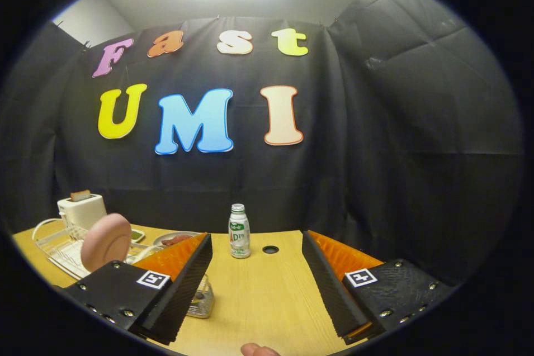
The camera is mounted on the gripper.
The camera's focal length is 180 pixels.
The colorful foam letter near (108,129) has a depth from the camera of 26 inches.
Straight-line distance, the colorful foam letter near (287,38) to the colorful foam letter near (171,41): 25 inches.
